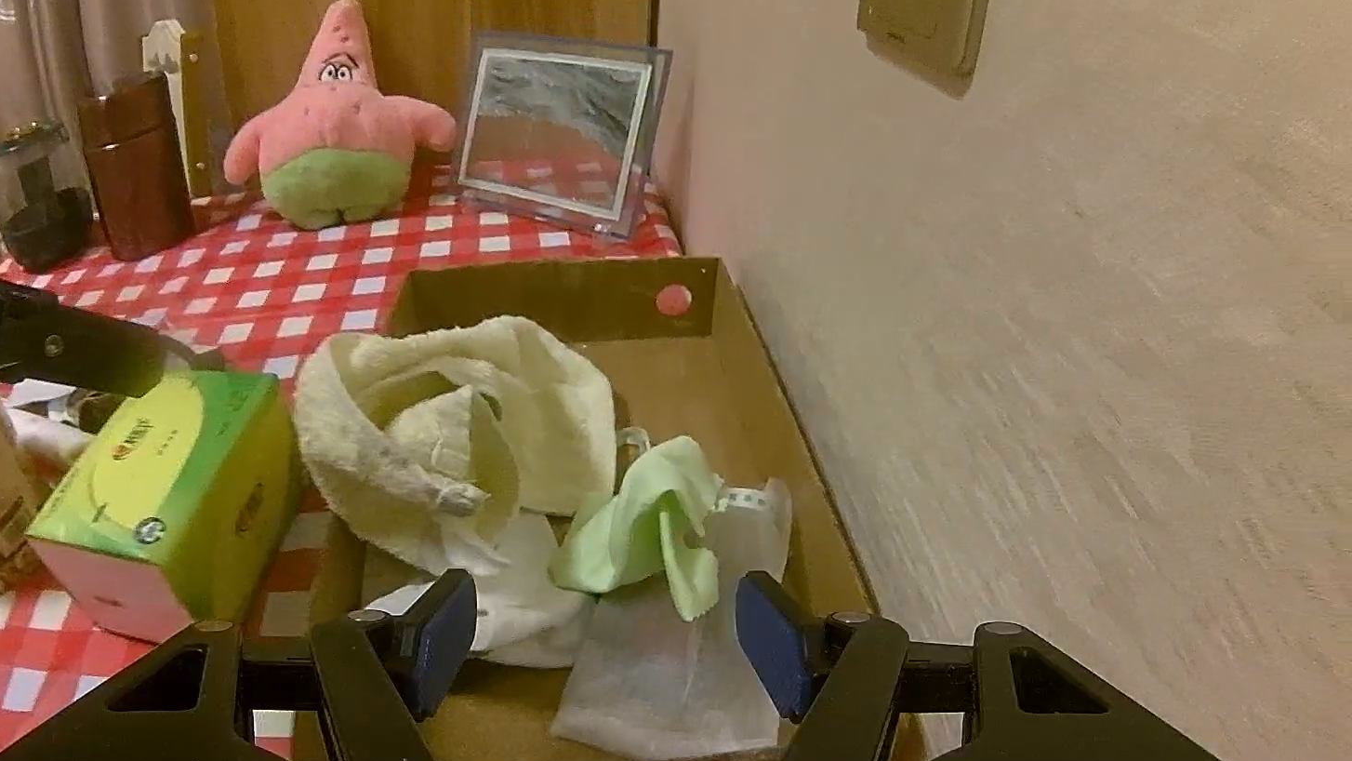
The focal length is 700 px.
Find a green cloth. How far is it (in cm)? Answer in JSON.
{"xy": [631, 537], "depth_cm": 28.2}
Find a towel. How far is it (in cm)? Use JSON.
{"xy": [434, 435], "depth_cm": 26.0}
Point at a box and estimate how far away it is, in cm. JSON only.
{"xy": [161, 528], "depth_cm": 24.6}
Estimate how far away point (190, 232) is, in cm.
65.5
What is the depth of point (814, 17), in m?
0.290
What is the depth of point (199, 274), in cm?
58.2
